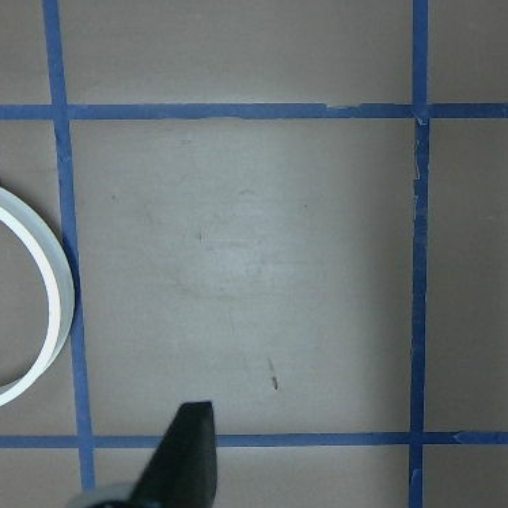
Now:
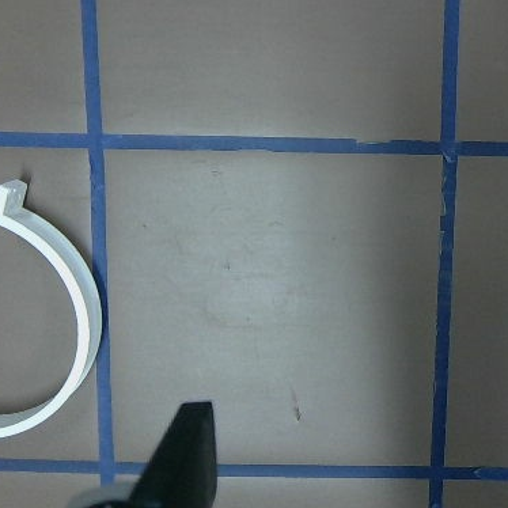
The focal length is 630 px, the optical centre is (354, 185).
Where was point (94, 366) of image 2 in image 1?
[68, 340]
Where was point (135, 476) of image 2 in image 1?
[114, 449]
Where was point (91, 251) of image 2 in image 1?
[60, 224]
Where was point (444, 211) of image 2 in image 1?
[418, 175]
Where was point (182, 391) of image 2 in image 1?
[159, 363]
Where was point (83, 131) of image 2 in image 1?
[47, 102]
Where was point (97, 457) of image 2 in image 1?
[74, 431]
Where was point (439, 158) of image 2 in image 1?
[411, 121]
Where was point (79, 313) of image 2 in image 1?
[49, 286]
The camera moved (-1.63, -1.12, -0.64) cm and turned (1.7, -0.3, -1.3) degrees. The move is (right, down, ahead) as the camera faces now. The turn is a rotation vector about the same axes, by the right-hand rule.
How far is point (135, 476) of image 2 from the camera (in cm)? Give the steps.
In image 1: (114, 449)
Lens distortion: small
With the camera's turn undone = (114, 449) rotated by (-1.7, 0.3, 1.3) degrees = (109, 465)
Disparity in x = 109 - 135 = -26 px
Pixels from centre = 109 - 354 = -245 px
Depth = (focal length * move right - pixels from centre * move ahead) / disparity = (630 * (-1.63) - (-245) * (-0.64)) / (-26) = (-1026.9 - 156.8) / (-26) = -1183.7 / (-26) = 45.5 cm
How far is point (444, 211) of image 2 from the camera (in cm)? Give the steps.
In image 1: (418, 175)
Lens distortion: small
With the camera's turn undone = (418, 175) rotated by (-1.7, 0.3, 1.3) degrees = (421, 195)
Disparity in x = 421 - 444 = -23 px
Pixels from centre = 421 - 354 = 67 px
Depth = (focal length * move right - pixels from centre * move ahead) / disparity = (630 * (-1.63) - 67 * (-0.64)) / (-23) = (-1026.9 - (-42.88)) / (-23) = -984.02 / (-23) = 42.8 cm
